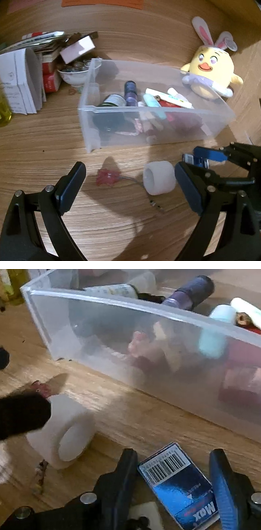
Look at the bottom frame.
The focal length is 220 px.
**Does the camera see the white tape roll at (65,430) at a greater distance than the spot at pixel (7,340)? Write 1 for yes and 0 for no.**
0

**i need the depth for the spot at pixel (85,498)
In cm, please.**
8.0

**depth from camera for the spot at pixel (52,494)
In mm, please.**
125

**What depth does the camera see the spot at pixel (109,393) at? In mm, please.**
167

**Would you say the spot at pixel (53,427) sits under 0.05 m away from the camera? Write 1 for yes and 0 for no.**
0

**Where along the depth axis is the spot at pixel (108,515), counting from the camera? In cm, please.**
7.4

